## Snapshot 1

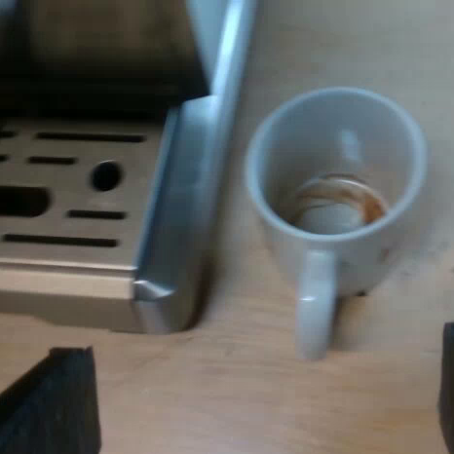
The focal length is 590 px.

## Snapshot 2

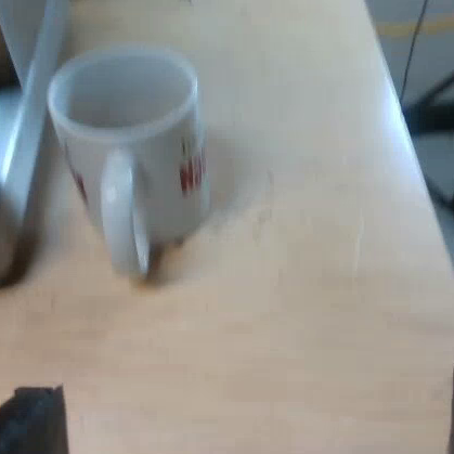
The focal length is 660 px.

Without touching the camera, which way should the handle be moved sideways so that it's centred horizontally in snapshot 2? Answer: right
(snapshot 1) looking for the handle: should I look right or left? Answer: right
